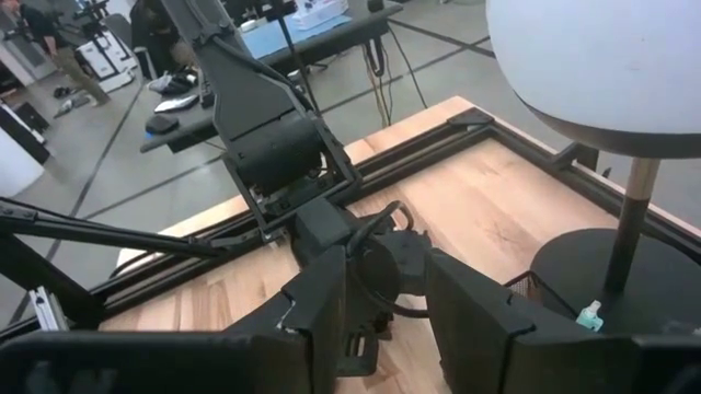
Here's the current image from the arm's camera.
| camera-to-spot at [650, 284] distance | 0.339 metres |
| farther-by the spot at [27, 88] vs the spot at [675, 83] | 4.642 metres |
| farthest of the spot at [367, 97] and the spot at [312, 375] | The spot at [367, 97] |
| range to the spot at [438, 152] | 0.618 metres |
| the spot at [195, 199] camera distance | 2.477 metres |
